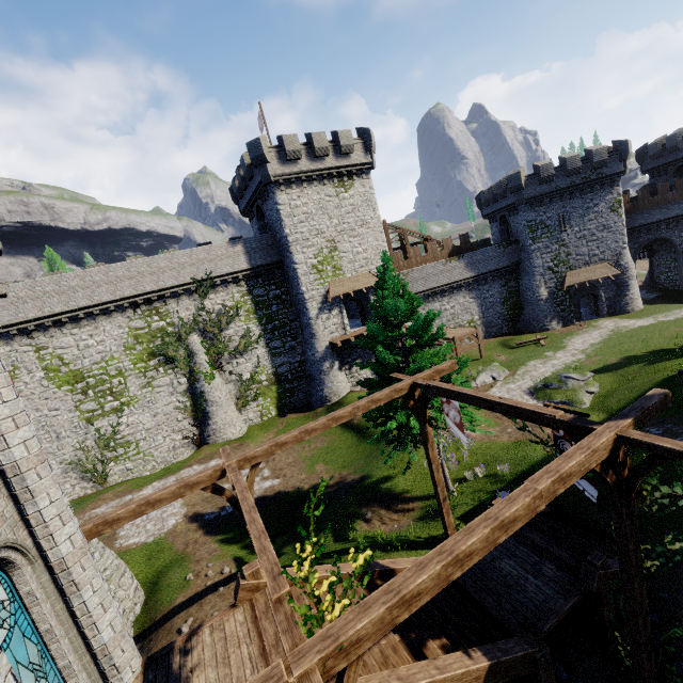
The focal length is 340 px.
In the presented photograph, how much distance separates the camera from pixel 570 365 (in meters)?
27.7

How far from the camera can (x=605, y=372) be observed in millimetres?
24562

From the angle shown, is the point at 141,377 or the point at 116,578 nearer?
the point at 116,578

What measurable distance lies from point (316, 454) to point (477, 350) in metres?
21.7

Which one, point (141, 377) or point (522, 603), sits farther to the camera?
point (141, 377)

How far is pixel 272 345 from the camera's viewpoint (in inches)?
1249

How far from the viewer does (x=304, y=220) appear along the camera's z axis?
29.3 m

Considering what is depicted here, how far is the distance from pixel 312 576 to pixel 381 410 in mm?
9587

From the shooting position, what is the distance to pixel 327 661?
3.67m

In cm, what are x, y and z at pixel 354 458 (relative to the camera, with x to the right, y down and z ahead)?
(87, 760, 2220)

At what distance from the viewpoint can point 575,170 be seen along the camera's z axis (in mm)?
33875

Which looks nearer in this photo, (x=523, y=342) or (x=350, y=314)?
(x=523, y=342)

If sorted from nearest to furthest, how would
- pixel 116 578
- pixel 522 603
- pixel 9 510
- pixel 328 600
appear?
pixel 328 600
pixel 9 510
pixel 522 603
pixel 116 578

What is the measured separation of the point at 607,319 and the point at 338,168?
104ft

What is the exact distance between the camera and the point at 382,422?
15438mm

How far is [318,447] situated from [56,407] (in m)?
19.5

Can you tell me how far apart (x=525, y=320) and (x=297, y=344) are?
85.2ft

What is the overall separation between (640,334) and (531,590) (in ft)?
101

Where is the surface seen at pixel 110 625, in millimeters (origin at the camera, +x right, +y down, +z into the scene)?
(-4448, 5475, 6574)

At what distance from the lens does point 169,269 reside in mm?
27297

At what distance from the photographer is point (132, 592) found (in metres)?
14.2

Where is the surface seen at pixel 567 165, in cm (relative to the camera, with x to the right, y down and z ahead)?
(2231, -1735, 3375)

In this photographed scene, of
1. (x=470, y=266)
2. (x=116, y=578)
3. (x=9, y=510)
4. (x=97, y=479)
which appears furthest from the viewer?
(x=470, y=266)
